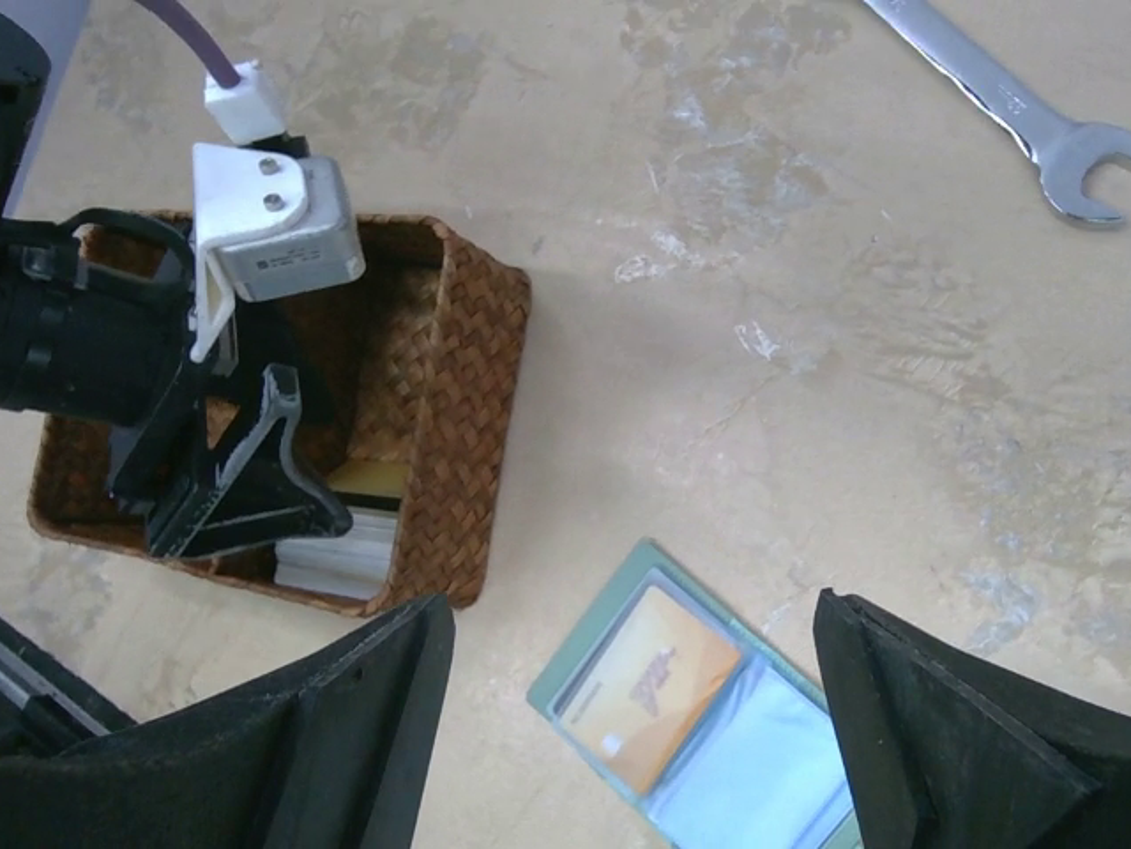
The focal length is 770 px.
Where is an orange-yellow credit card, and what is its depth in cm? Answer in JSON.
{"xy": [660, 673], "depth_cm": 36.5}
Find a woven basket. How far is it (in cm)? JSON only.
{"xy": [409, 335], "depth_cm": 45.2}
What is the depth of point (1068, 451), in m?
0.325
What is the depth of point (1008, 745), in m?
0.074
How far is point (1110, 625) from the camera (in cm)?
31.2
